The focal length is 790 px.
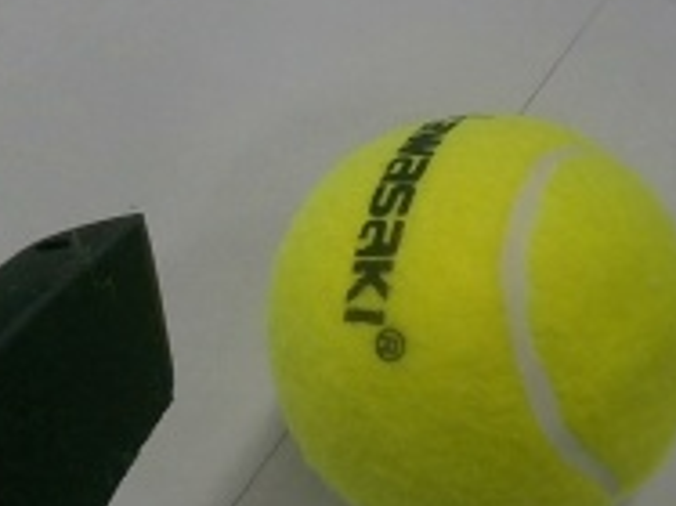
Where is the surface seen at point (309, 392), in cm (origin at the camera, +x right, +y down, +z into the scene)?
(-0.3, 1.8, 10.4)

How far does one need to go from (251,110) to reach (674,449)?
11.3 cm

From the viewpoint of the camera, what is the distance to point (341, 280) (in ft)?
0.330

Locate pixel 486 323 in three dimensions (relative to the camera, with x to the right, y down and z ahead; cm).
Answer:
(1.8, 0.8, 9.2)

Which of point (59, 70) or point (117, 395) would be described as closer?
point (117, 395)

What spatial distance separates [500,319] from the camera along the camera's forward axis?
0.092m

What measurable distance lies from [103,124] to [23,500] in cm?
11.2

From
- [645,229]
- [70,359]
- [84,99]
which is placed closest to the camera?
[70,359]

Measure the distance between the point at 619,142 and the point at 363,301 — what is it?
103mm

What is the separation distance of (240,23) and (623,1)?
0.299 feet

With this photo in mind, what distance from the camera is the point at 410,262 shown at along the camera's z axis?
3.77 inches

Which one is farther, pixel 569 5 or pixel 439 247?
pixel 569 5

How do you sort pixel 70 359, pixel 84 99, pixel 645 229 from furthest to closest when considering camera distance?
pixel 84 99 > pixel 645 229 > pixel 70 359

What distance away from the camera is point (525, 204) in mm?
97

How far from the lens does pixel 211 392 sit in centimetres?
15.2

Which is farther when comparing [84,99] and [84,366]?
[84,99]

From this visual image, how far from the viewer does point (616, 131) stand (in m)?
0.176

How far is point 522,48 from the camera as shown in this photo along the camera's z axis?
182mm

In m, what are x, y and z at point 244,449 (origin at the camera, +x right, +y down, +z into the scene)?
(-0.017, 0.037, 0.148)

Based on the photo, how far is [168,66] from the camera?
6.93 inches

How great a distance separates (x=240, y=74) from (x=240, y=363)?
0.206 ft

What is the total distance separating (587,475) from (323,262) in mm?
44

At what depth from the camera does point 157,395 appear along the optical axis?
9.3cm
